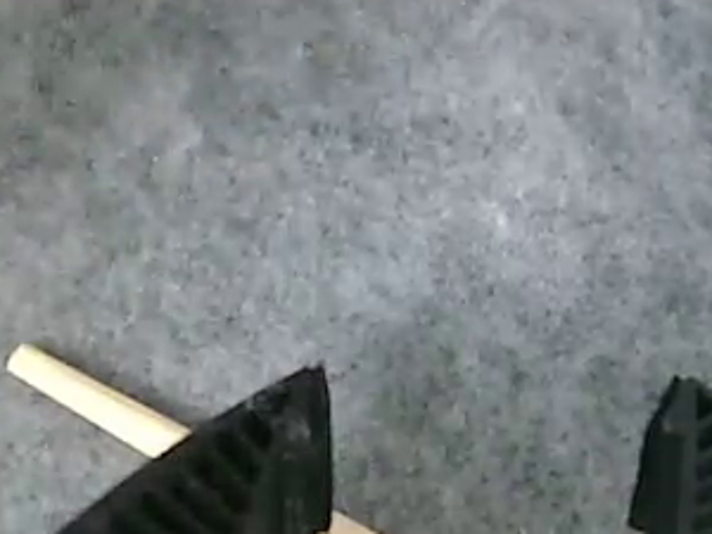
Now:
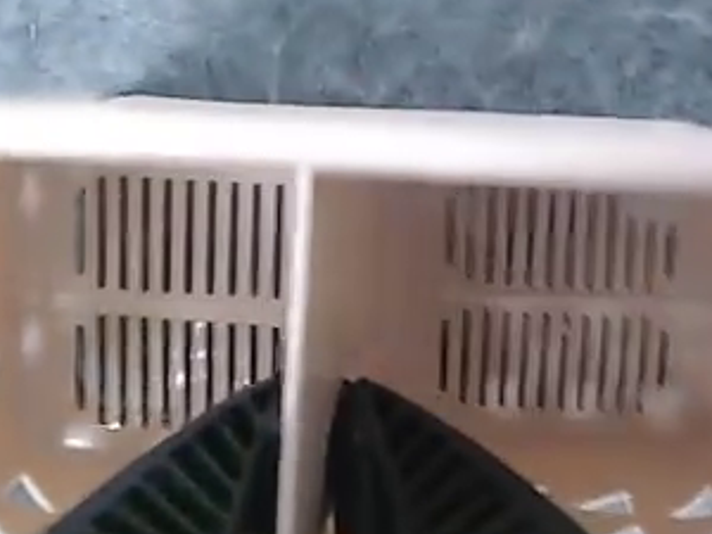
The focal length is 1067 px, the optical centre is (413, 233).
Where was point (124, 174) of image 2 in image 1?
out of view
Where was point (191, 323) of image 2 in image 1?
out of view
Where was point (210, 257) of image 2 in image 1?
out of view
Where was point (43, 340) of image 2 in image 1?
out of view
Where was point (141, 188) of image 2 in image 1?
out of view
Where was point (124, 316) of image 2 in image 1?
out of view
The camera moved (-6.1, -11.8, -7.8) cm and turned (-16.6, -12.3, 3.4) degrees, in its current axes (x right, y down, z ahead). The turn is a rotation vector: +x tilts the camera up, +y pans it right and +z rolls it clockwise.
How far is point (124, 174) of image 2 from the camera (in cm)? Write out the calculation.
In image 1: out of view, so can't triangulate
Depth by eye ≈ 21.3 cm
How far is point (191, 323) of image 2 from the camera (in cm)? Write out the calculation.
In image 1: out of view, so can't triangulate
Depth by eye ≈ 21.6 cm
